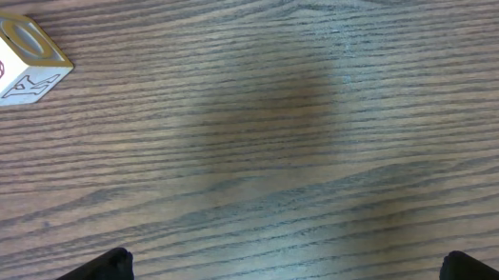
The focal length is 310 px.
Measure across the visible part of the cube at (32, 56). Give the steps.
Physical size ≈ 3.9 cm
Edges: (32, 20), (32, 102)
Apparent size = 102 - 20 = 82 px
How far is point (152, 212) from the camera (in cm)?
17.3
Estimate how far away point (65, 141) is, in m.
0.164
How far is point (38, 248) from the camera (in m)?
0.180
